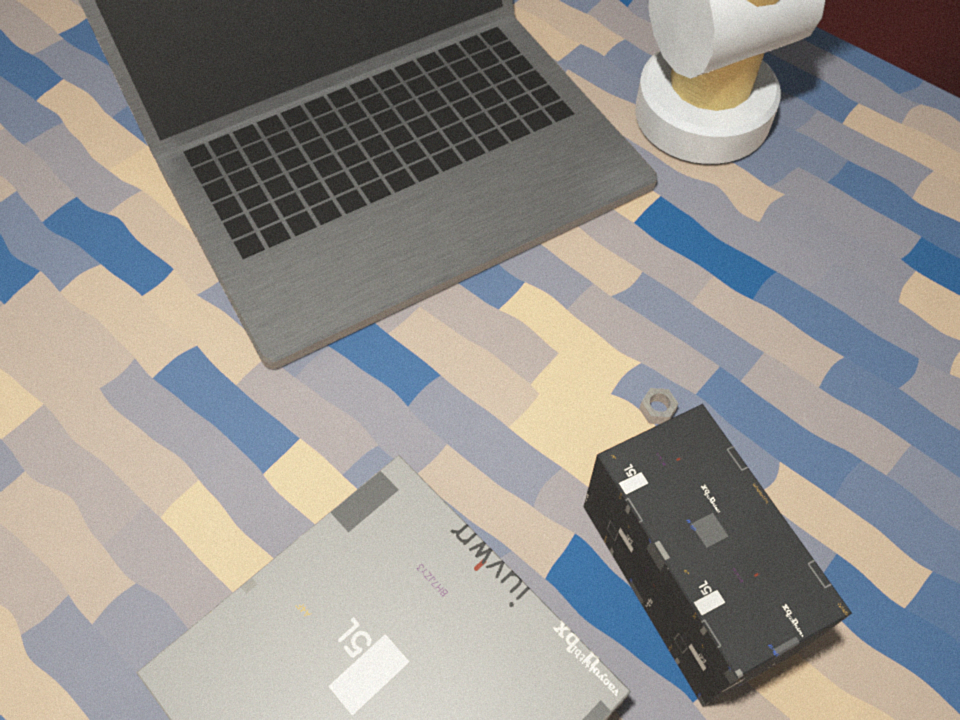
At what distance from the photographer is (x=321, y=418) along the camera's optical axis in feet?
1.784

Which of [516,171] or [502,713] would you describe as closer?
[502,713]

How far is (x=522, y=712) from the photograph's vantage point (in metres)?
0.421

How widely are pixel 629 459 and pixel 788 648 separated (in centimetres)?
11.2

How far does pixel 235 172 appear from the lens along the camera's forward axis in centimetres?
63.0

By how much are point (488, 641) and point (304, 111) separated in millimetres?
413

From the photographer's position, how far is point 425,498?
0.476m

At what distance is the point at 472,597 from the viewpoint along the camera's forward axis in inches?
17.66

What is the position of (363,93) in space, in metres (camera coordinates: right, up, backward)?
(-0.087, 0.200, -0.667)

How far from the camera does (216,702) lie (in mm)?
424

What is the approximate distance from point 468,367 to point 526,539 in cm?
11.8

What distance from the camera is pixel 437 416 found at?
1.785ft

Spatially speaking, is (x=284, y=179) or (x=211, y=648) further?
(x=284, y=179)

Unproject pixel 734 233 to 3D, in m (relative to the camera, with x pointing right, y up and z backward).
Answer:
(0.176, 0.087, -0.615)

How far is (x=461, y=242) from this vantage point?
59.7cm

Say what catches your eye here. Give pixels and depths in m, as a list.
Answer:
- laptop (358, 148): 0.639 m

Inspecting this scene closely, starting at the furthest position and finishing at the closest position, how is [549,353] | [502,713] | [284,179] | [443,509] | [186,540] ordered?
[284,179], [549,353], [186,540], [443,509], [502,713]

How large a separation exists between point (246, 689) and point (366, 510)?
104 mm
